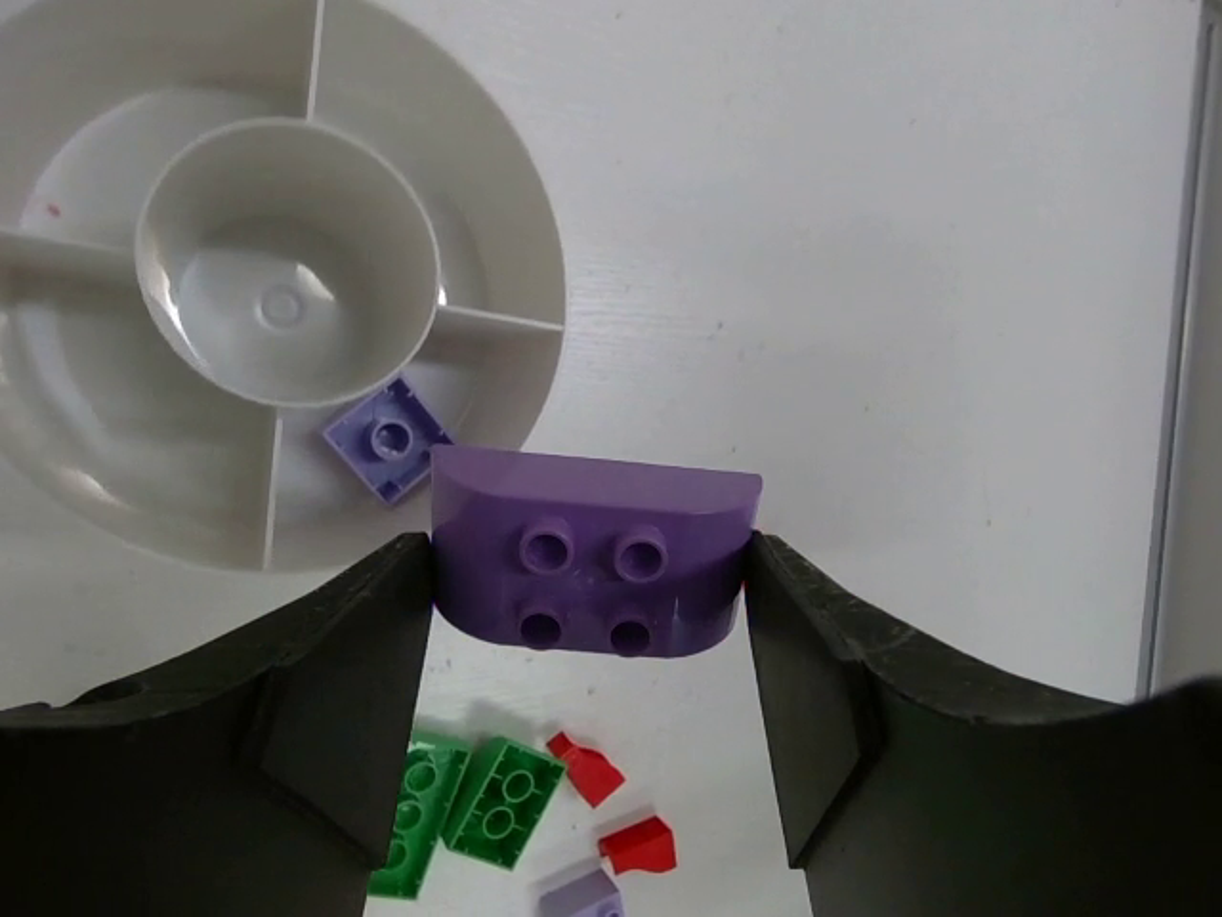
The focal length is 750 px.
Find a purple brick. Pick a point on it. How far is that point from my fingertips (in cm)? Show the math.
Where the fingertips would meet: pixel (587, 550), depth ~ 14.9 cm
Purple brick: pixel (592, 554), depth ~ 13.1 cm
Forward = object depth - fingertip depth = 13.1 - 14.9 = -1.8 cm
Right of the fingertips ~ 0.2 cm
Down from the fingertips ~ -0.1 cm
Straight-line distance = sqrt(forward**2 + right**2 + down**2) = sqrt((-1.8)**2 + 0.2**2 + (-0.1)**2) = 1.8 cm
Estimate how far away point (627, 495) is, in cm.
13.1
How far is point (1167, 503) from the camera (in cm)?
54.6
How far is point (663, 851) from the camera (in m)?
0.34
